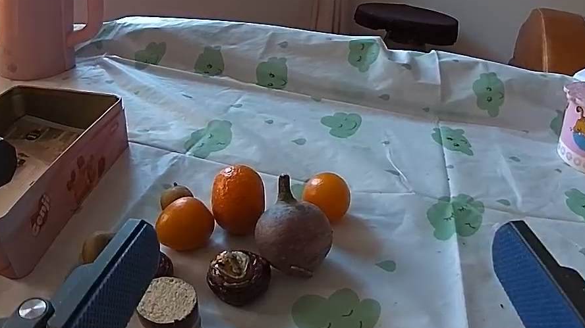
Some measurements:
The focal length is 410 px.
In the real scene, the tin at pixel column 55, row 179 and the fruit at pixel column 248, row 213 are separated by 5.5 in, point to point.
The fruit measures 1.4 in across.
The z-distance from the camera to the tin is 9.2 in.
